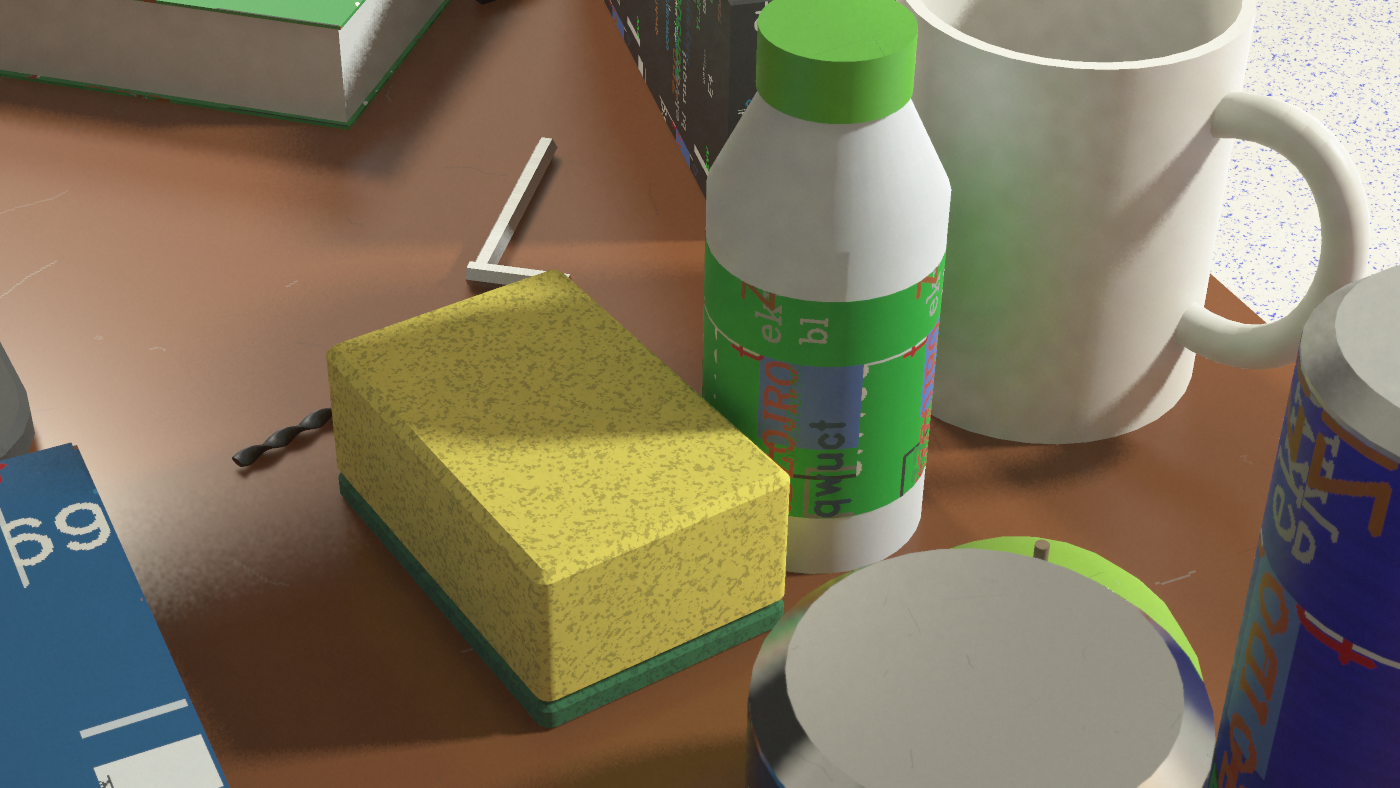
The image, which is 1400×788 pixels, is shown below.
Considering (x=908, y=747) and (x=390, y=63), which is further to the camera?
(x=390, y=63)

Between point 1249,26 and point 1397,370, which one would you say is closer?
point 1397,370

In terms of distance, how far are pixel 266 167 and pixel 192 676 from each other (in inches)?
7.66

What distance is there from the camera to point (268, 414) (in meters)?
0.518

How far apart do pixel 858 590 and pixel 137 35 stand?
41.2 cm

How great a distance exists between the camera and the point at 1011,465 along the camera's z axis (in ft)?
1.662

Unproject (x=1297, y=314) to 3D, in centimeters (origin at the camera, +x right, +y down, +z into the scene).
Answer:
(12.8, -1.7, 48.8)

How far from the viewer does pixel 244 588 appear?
47.0cm

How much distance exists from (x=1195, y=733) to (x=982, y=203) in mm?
241

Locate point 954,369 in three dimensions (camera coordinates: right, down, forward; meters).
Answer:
(0.057, -0.005, 0.510)

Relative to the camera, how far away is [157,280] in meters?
0.561

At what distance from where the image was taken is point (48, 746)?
390 millimetres

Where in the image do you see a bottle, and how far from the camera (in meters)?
(830, 276), 0.432 meters

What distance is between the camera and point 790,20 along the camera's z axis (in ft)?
1.403

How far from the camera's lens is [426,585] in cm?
46.6

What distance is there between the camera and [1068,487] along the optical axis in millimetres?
501

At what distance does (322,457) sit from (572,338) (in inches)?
2.74

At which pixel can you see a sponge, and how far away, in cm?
[559,493], 43.4 cm

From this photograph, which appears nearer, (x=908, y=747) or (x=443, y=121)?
(x=908, y=747)
